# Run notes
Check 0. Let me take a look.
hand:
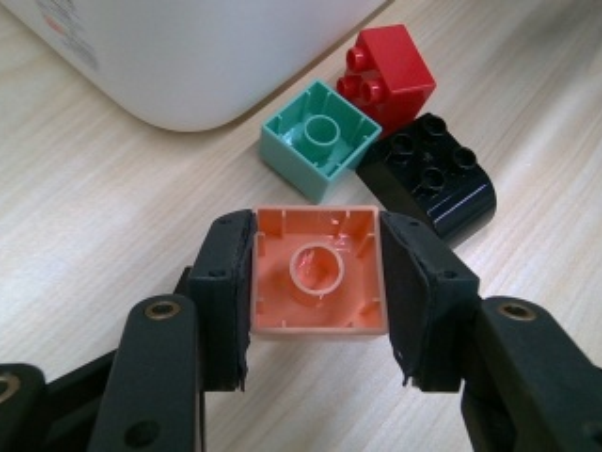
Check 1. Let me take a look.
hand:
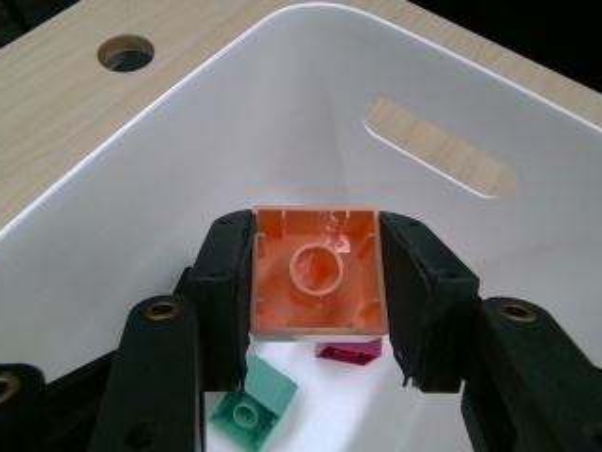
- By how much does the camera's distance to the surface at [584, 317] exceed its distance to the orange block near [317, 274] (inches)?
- 3.0 in
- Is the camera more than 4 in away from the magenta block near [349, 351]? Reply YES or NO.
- YES
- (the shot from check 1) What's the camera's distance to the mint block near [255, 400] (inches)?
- 8.3 in
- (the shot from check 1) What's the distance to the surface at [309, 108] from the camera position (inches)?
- 8.9 in
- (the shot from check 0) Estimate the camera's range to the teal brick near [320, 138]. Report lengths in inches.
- 6.1 in
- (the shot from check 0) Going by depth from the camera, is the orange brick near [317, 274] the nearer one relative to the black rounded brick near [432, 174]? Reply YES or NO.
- YES
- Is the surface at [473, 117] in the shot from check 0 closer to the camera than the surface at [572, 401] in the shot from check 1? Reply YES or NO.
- NO
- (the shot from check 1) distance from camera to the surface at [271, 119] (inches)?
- 8.5 in
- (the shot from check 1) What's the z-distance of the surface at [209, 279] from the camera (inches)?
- 2.9 in
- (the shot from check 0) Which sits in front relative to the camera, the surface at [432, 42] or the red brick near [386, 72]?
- the red brick near [386, 72]
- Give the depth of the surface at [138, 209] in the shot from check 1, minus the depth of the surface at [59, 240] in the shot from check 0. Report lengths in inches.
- 1.2 in
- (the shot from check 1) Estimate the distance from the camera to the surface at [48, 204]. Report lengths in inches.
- 4.7 in
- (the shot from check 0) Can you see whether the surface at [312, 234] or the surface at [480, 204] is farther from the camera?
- the surface at [480, 204]
